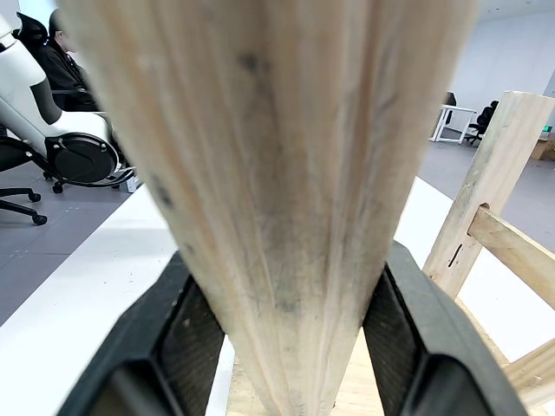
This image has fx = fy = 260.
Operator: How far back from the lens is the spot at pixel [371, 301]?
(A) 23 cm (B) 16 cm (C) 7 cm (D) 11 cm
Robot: C
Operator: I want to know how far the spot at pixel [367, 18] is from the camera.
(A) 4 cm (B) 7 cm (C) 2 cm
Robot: A
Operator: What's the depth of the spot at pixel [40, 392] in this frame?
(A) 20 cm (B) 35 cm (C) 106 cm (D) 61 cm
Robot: A
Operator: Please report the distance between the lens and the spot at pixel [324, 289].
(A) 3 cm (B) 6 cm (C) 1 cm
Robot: B
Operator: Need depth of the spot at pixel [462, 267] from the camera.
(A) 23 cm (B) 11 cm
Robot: A
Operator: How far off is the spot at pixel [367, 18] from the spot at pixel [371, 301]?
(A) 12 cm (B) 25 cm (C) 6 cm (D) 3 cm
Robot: C
